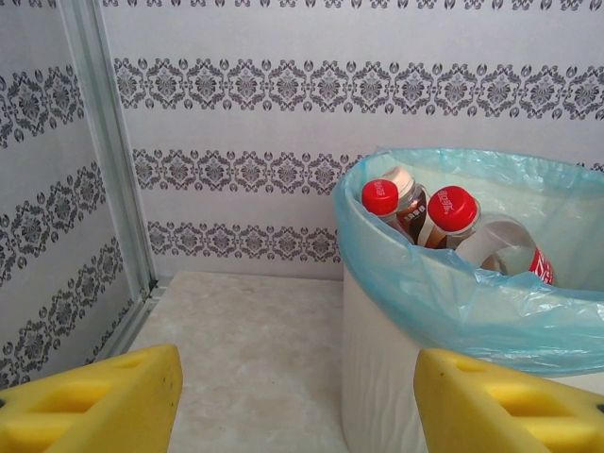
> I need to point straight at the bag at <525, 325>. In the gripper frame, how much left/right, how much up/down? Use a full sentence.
To line the gripper up with the bag at <525, 325> in its own frame, it should move 11.8 centimeters right and 5.6 centimeters down.
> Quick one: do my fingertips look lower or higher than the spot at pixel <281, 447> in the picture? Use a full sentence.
In the picture, the fingertips appear higher than the spot at pixel <281, 447>.
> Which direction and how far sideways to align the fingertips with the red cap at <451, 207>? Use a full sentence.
The sideways correction needed to align the end effector with the red cap at <451, 207> is 10.5 centimeters right.
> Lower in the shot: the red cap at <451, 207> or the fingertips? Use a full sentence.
The fingertips are lower in the shot.
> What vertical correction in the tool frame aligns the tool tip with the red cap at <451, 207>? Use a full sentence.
The TCP, moving up or down in the gripper's own frame to center on the red cap at <451, 207>, needs to go 2.6 centimeters down.
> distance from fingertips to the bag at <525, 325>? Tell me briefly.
Distance from the fingertips to the bag: 15.4 centimeters.
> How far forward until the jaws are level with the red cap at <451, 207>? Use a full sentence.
Along where the gripper points, the separation between its tips and the red cap at <451, 207> is 16.7 centimeters.
